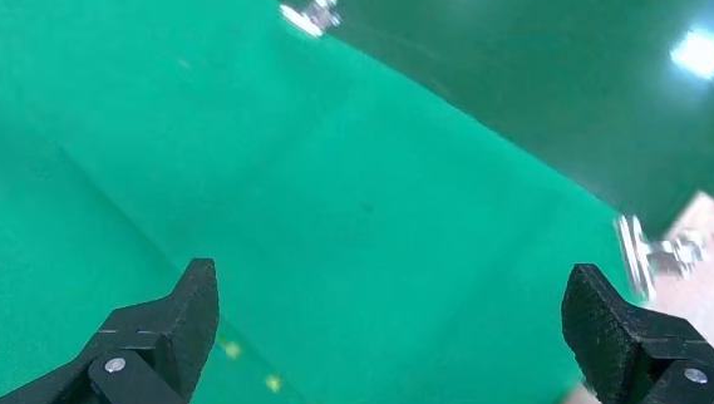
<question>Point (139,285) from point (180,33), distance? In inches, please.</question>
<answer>Approx. 14.7 in.</answer>
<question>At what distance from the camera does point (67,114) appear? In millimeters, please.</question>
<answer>Approx. 770 mm.</answer>
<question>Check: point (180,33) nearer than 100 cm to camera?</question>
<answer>Yes.</answer>
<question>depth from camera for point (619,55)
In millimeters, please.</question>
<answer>Approx. 606 mm.</answer>
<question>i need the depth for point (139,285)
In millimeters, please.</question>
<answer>Approx. 615 mm.</answer>
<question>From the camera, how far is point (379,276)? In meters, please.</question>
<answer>Approx. 0.553 m.</answer>
